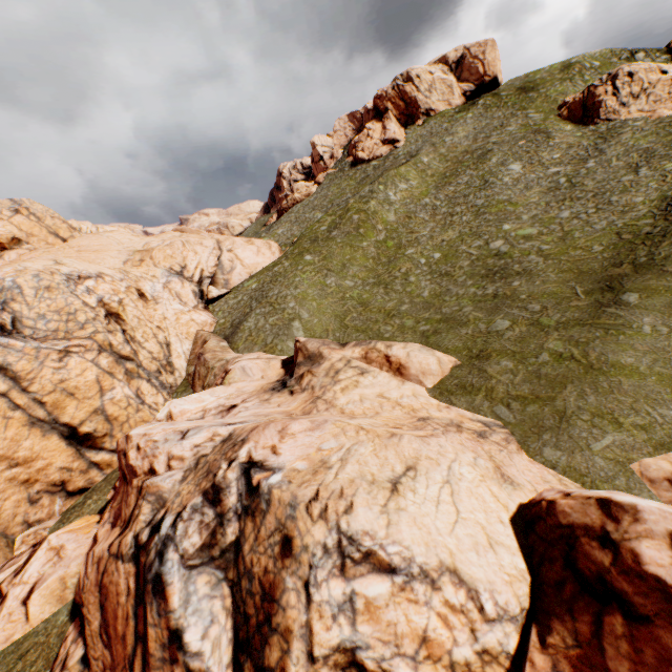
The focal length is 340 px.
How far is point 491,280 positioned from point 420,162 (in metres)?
35.3

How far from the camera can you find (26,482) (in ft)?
69.1

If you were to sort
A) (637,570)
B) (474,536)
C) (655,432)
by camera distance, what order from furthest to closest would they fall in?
1. (655,432)
2. (474,536)
3. (637,570)

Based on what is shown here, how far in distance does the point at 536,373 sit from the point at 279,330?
65.8ft

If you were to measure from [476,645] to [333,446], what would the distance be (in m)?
5.77

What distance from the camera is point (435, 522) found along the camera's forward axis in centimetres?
878

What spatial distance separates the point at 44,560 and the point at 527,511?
2286 centimetres

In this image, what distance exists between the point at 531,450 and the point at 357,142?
78991mm

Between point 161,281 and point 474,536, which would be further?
point 161,281

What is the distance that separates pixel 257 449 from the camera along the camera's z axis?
11.3 meters

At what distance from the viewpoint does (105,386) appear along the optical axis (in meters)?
24.1

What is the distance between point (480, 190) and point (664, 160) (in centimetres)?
1868

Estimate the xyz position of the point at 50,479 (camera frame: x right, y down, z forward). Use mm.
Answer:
(-18573, 9338, 21891)

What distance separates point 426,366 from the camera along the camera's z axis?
787 inches

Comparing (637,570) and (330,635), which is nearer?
(637,570)

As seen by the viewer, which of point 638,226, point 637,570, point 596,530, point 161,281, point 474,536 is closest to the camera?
point 637,570

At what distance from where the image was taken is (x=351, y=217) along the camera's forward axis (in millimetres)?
44375

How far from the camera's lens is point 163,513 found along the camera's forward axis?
1142 centimetres

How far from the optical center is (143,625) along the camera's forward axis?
1015 centimetres

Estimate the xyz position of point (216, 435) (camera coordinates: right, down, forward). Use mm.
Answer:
(-5016, 4176, 14141)

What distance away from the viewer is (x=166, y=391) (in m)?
28.8

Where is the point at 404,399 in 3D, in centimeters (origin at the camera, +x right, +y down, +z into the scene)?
(367, 339, 1795)

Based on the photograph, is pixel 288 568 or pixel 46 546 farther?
pixel 46 546
